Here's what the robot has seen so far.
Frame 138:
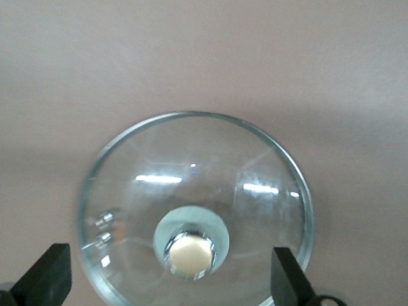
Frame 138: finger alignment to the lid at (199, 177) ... right: 0.017 m, up: 0.004 m
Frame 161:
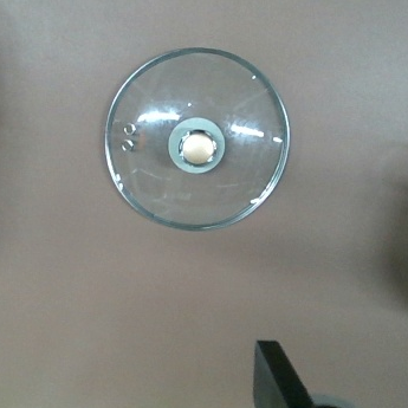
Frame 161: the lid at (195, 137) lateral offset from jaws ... right: 0.065 m
